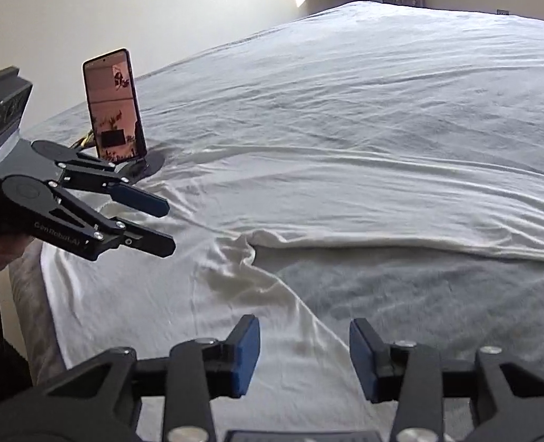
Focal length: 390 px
How far is the phone at (114, 104) from point (515, 326), in millimetres? No need to be exact.
approx. 550 millimeters

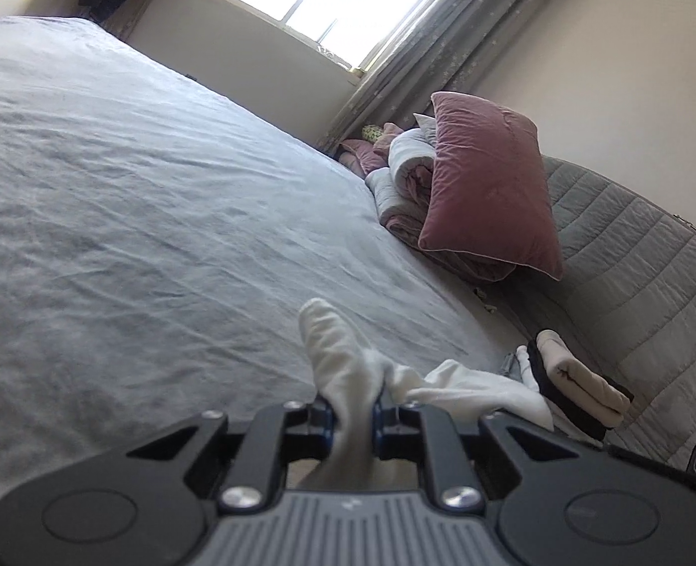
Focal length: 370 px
How far is the pink velvet pillow at (486, 182) from the wide grey bed sheet at (165, 207), in millimetres? No need to be exact.
approx. 822 millimeters

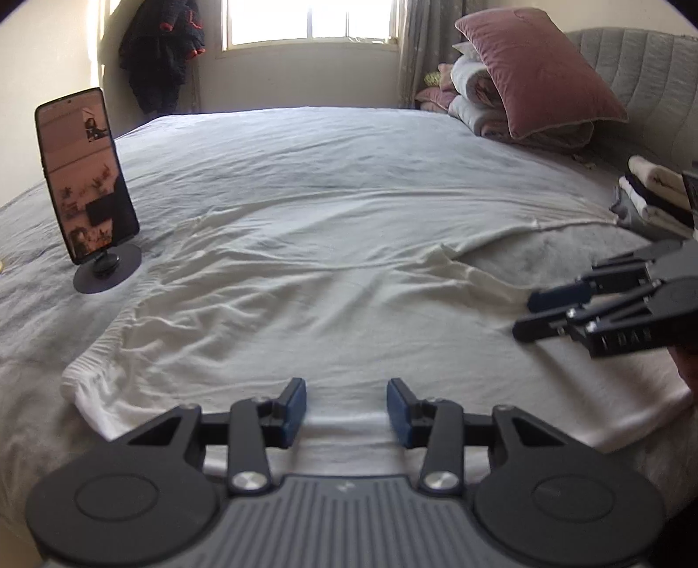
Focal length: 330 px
How far is the phone at (86, 173) from the puffy pink pillow at (537, 72), in millimetres? No need to be exact.
approx. 1097 millimeters

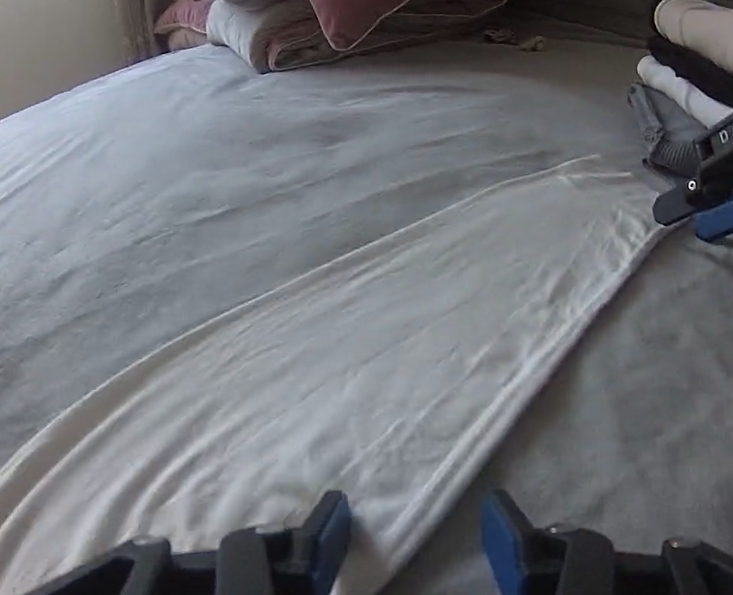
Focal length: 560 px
How far is the rolled quilt at (256, 18) from point (89, 453), in millimetres? No need to be exact.
approx. 807 millimeters

